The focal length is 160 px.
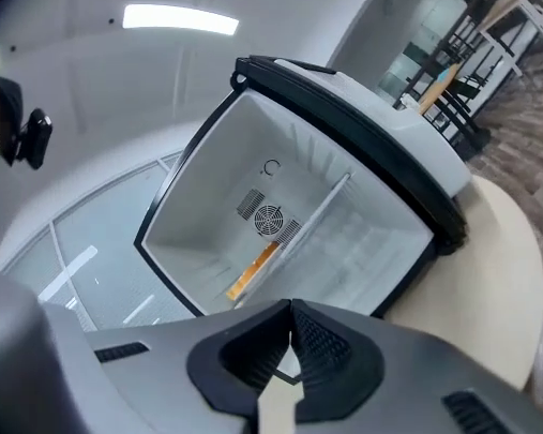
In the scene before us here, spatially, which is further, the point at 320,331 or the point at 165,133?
the point at 165,133

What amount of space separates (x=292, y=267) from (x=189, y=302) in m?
0.275

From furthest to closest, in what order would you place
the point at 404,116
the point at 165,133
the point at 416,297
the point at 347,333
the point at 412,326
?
the point at 165,133 > the point at 404,116 > the point at 416,297 > the point at 412,326 > the point at 347,333

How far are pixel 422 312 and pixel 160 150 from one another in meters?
2.056

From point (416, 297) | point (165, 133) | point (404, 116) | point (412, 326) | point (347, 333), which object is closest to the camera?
point (347, 333)

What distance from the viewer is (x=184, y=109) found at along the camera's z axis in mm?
2002

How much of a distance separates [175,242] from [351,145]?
0.407m

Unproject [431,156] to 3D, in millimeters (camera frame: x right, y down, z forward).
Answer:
(219, -88, 155)

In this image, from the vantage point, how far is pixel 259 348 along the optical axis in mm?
69

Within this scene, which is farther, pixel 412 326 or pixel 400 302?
pixel 400 302

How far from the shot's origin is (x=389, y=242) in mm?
284

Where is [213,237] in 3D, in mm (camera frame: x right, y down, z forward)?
(-174, 60, 478)

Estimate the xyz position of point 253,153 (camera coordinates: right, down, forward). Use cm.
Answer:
(-4.9, -16.4, 40.9)

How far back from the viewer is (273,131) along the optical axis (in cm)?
32.7

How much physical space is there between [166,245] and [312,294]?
0.393 m

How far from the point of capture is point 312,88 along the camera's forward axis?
0.189 metres

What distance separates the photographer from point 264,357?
0.235ft

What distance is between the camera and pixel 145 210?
42.19 inches

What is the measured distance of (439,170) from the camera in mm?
155

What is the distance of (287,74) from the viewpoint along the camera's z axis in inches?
7.65

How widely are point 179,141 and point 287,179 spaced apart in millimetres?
1751

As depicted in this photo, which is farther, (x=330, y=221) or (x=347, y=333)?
(x=330, y=221)

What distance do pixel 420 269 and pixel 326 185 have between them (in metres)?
0.292
